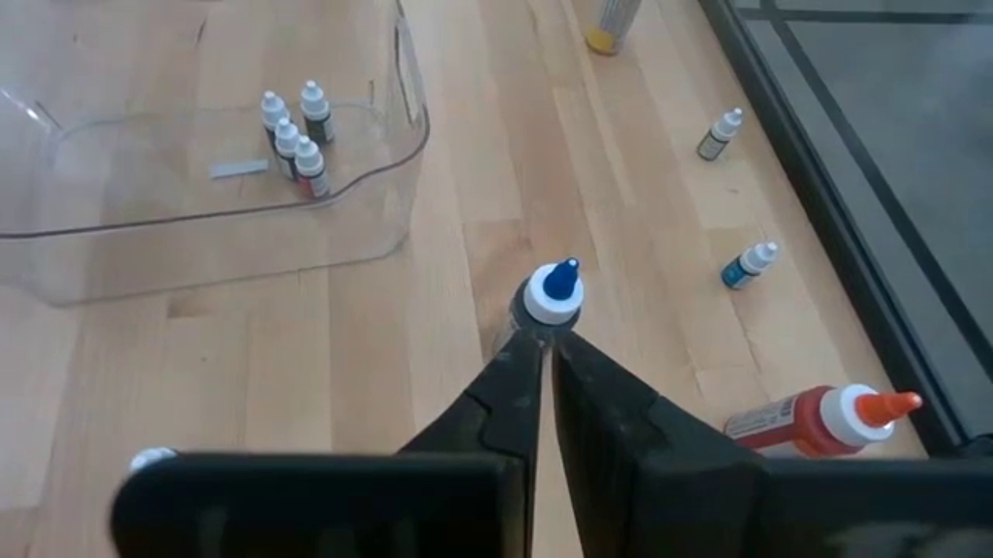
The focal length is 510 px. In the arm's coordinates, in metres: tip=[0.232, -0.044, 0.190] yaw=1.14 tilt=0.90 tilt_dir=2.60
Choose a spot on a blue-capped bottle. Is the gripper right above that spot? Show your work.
Blue-capped bottle: at (546, 303)
Where the gripper would land: (466, 489)
Error right in the image ~ 0.028 m
Error up in the image ~ 0.070 m
Image right, in the arm's axes = (cos(yaw), sin(yaw)) = (cos(1.14), sin(1.14)) = (0.418, 0.909)
Image up, in the arm's axes = (-sin(yaw), cos(yaw)) = (-0.909, 0.418)
Move = error right * image right + error up * image up = 0.028 * (0.418, 0.909) + 0.070 * (-0.909, 0.418) = (-0.052, 0.055) m
Target = tip + move = (0.232, -0.044) + (-0.052, 0.055) = (0.180, 0.011) m
Length of the move = sqrt((-0.052)**2 + 0.055**2) = 0.076 m
Lined up (within 0.02 m)? 0.076 >= 0.02, so no
